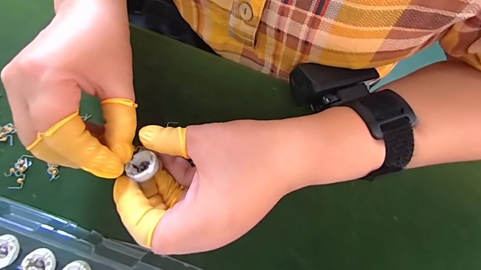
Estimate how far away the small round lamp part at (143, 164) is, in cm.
20.0
